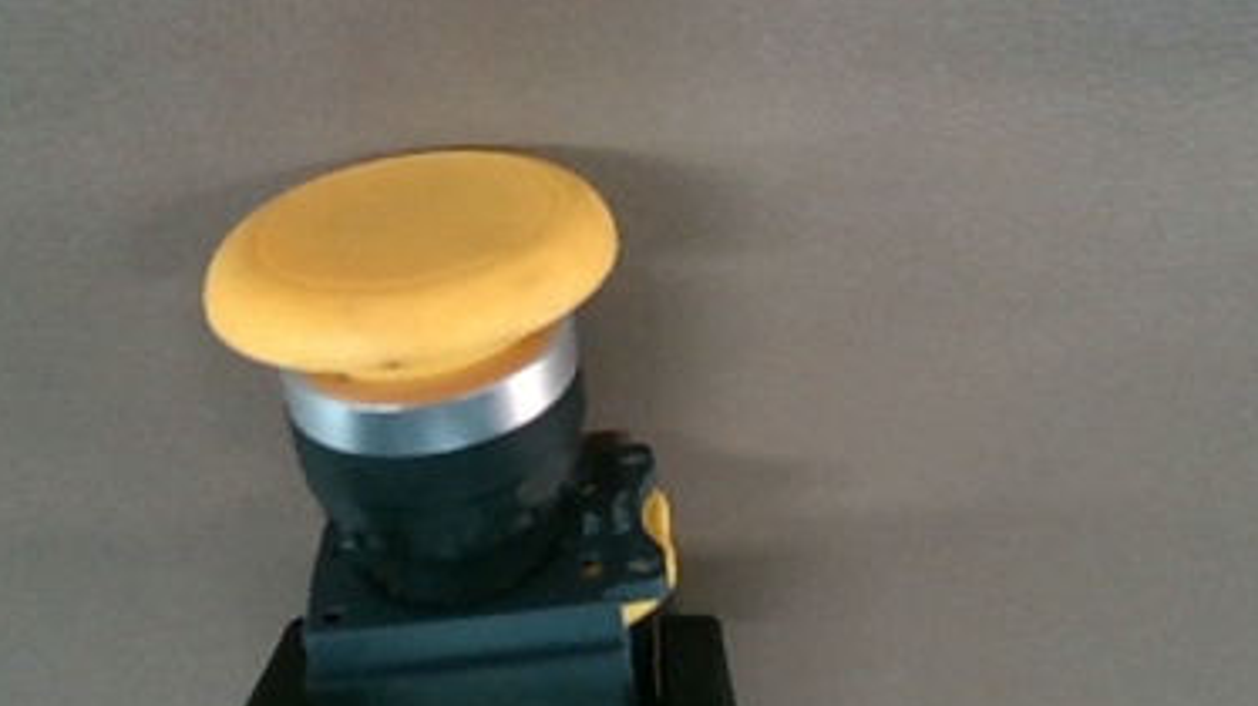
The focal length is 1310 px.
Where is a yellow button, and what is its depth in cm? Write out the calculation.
Location: (398, 270)
Edges: (210, 268), (610, 268)
Apparent size = 610 − 210 = 400 px
Actual size ≈ 3.7 cm
Distance from the camera = focal length × actual size / apparent size = 1310 × 3.7 / 400 = 12.1 cm
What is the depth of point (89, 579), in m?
0.155
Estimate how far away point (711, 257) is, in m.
0.142
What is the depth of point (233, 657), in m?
0.159
